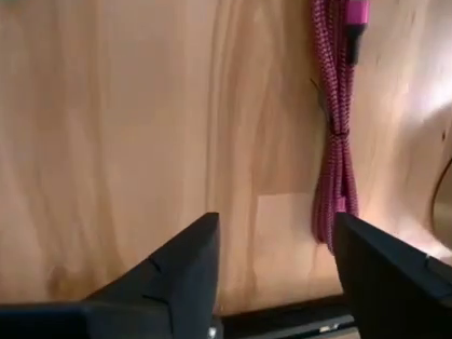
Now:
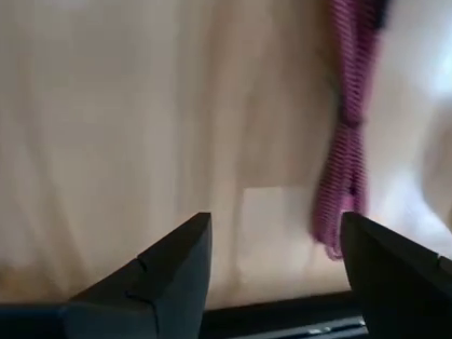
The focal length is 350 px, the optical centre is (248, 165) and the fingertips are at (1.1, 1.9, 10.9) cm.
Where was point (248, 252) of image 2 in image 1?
[262, 256]
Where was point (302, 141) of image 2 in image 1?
[302, 153]
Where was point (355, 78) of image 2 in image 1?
[339, 94]
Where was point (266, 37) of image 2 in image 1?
[269, 68]
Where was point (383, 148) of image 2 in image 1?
[364, 160]
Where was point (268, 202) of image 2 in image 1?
[277, 208]
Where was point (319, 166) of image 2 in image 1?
[317, 174]
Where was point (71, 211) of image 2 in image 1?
[119, 219]
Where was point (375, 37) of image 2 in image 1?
[351, 68]
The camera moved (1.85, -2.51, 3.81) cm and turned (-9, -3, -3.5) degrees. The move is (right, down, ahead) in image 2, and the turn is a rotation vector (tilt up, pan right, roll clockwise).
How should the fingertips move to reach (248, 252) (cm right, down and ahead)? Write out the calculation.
Match in image 1: (262, 256)
Lens distortion: small
Without the rotation = (262, 256) rotated by (9, 3, 3.5) degrees = (276, 201)
Parallax in y = 201 − 252 = -51 px
Pixels from centre = 201 − 165 = 36 px
Depth = (focal length × move down − pixels from centre × move ahead) / parallax = (350 × (-2.51) − 36 × 3.81) / (-51) = (-878.5 − 137.16) / (-51) = -1015.66 / (-51) = 19.9 cm
Right of the camera = (x − centre x) × depth / focal length = (248 − 248) × 19.9 / 350 = 0.0 cm
Down from the camera = (y − centre y) × depth / focal length = (252 − 165) × 19.9 / 350 = 4.9 cm
From the fingertips = (right, down, depth) − fingertips = (0.0, 4.9, 19.9) − (1.1, 1.9, 10.9) = (-1.1, 3.0, 9.0) cm
If I closed now, would that point be between the fingertips? no
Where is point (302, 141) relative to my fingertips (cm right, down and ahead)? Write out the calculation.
Match in image 1: (302, 153)
Lens distortion: small
Without the rotation = (302, 153) rotated by (9, 3, 3.5) degrees = (324, 101)
Parallax in y = 101 − 141 = -40 px
Pixels from centre = 101 − 165 = -64 px
Depth = (focal length × move down − pixels from centre × move ahead) / parallax = (350 × (-2.51) − (-64) × 3.81) / (-40) = (-878.5 − (-243.84)) / (-40) = -634.66 / (-40) = 15.9 cm
Right of the camera = (x − centre x) × depth / focal length = (302 − 248) × 15.9 / 350 = 2.5 cm
Down from the camera = (y − centre y) × depth / focal length = (141 − 165) × 15.9 / 350 = -1.1 cm
From the fingertips = (right, down, depth) − fingertips = (2.5, -1.1, 15.9) − (1.1, 1.9, 10.9) = (1.4, -3.0, 5.0) cm
If I closed now, would that point be between the fingertips? no
